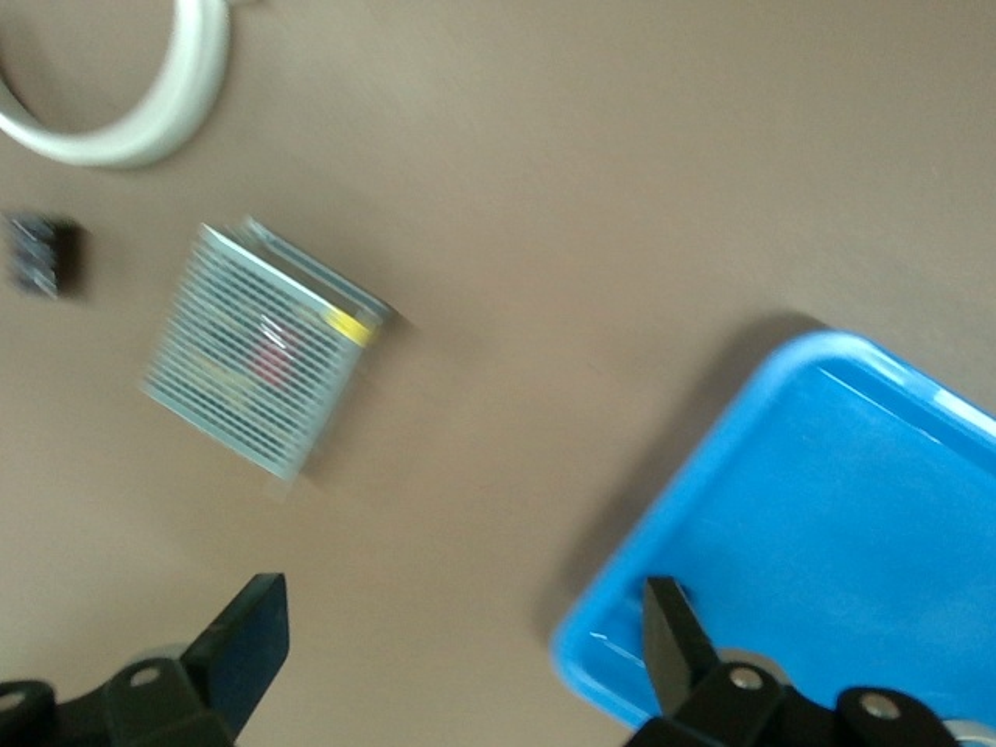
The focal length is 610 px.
Q1. Work out how far left or right the shallow bright blue plastic tray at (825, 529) is from the claw. Use centimeters. Roughly is fine.
A1. Right: 20 centimetres.

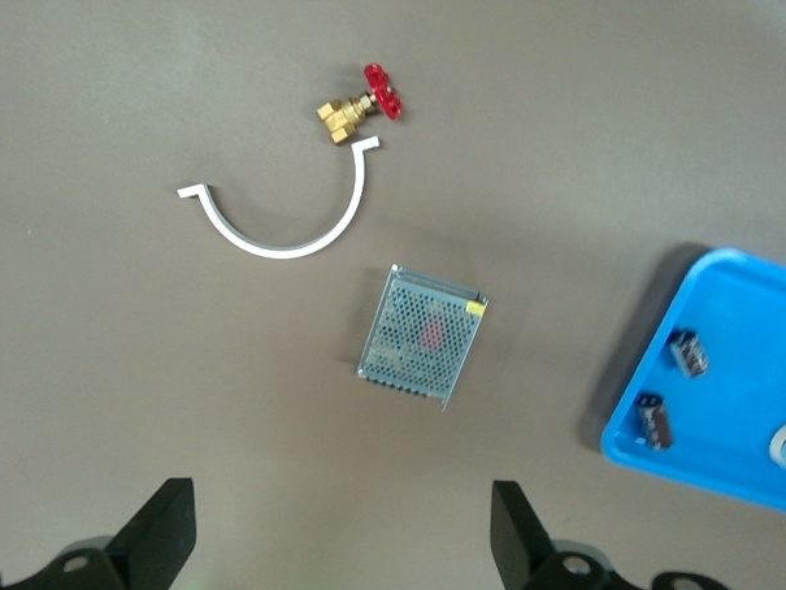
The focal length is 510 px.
Q2. Work out how far left or right the brass valve at (339, 116) is from the claw. Use centimeters. Roughly is fine.
A2. Left: 2 centimetres.

